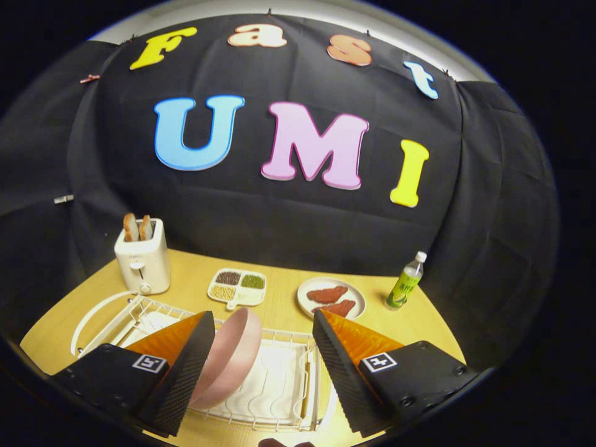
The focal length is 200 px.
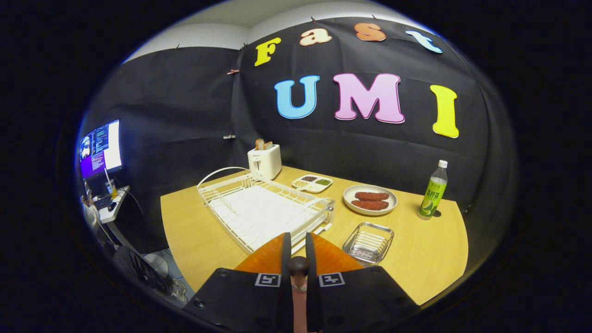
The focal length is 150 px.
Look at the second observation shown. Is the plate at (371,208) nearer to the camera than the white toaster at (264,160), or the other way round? The plate.
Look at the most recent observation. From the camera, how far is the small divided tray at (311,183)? 64.6cm.
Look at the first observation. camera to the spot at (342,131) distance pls 60.4cm.
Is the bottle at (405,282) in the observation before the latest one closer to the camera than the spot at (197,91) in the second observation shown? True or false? True.
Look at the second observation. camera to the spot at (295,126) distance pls 84.0cm.
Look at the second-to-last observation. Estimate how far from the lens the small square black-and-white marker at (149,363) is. 4.7cm.
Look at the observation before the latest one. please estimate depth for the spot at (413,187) 72.8cm.
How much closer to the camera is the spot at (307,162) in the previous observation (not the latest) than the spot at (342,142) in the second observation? 10.1cm.
